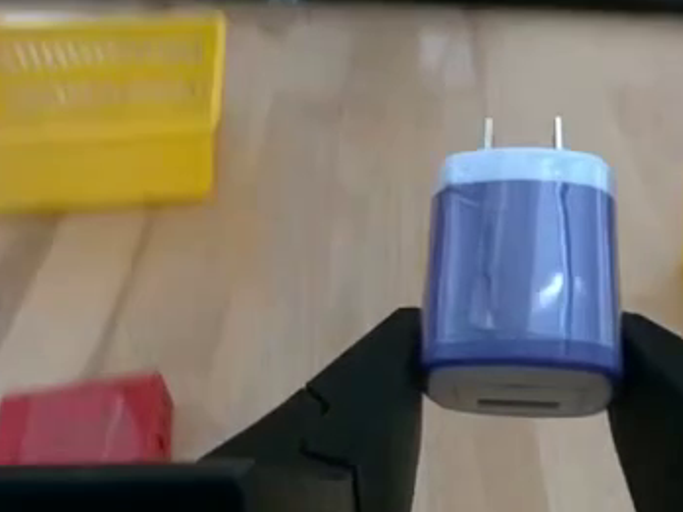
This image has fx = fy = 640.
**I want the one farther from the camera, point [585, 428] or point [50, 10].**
point [50, 10]

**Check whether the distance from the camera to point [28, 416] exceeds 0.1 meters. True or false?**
True.

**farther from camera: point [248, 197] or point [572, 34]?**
point [572, 34]

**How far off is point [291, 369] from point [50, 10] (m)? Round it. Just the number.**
0.38

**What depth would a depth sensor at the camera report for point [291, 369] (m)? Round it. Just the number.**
0.29

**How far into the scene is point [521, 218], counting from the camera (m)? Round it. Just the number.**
0.09

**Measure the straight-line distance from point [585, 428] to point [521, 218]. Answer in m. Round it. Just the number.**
0.21

